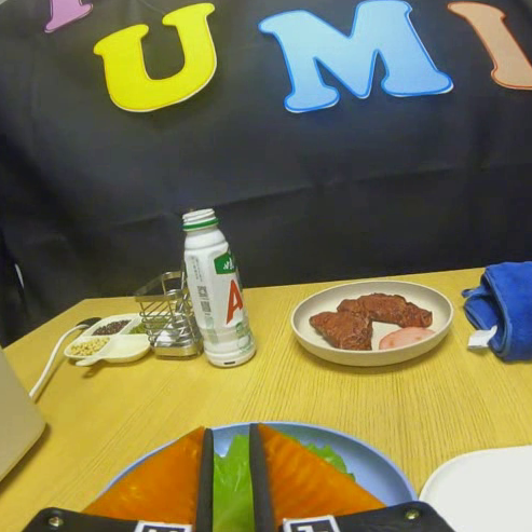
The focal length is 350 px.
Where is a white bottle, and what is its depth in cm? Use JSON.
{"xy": [216, 292], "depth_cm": 38.7}
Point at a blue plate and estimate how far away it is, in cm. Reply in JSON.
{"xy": [376, 476], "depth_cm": 17.9}
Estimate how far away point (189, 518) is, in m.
0.077
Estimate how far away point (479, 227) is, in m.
0.571
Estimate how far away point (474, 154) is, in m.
0.522
